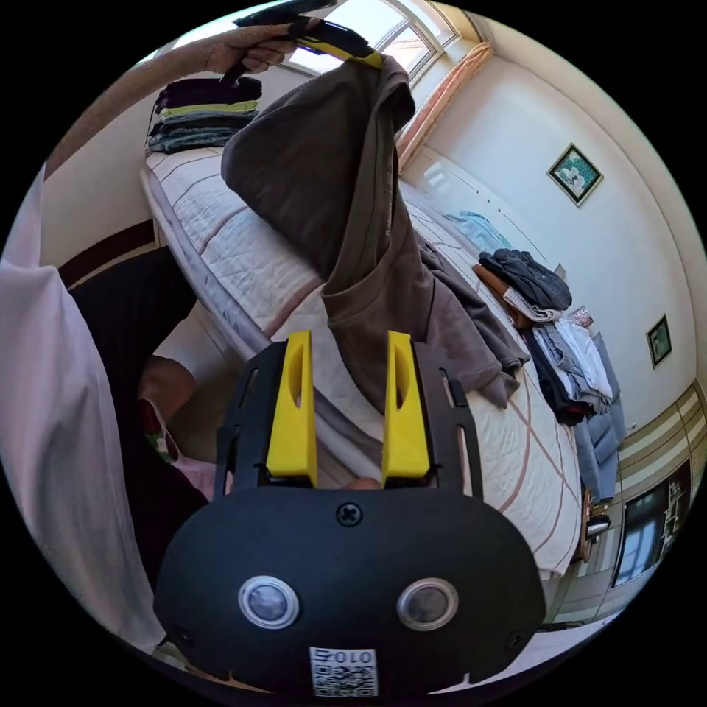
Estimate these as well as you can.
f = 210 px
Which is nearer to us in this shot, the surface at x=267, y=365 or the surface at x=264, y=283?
surface at x=267, y=365
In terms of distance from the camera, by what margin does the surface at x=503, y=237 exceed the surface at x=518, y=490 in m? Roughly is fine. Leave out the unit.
1.19
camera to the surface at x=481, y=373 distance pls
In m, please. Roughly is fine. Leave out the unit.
0.23
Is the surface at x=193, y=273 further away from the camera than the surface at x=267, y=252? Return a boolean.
True
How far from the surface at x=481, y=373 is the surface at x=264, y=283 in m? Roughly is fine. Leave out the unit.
0.28
